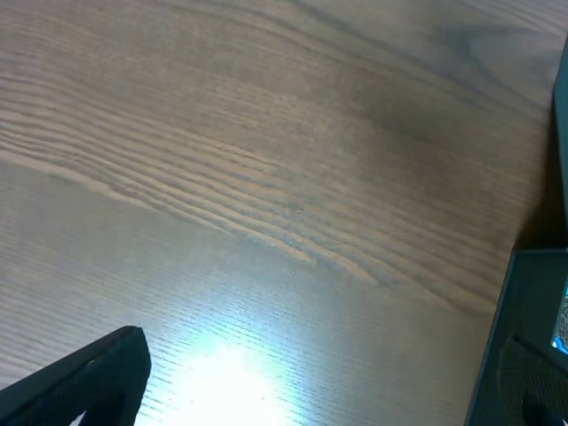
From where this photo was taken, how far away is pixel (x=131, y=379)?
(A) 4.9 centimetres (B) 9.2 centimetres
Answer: (B) 9.2 centimetres
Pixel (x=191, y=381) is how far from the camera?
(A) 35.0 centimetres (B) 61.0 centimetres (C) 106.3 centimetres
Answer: (A) 35.0 centimetres
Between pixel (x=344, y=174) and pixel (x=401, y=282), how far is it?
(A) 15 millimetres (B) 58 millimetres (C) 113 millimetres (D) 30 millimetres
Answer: (C) 113 millimetres
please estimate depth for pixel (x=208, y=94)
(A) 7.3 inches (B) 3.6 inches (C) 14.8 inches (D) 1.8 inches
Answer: (C) 14.8 inches
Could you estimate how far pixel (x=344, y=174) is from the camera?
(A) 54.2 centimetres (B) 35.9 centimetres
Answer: (B) 35.9 centimetres
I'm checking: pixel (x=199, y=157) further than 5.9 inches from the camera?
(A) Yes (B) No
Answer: (A) Yes
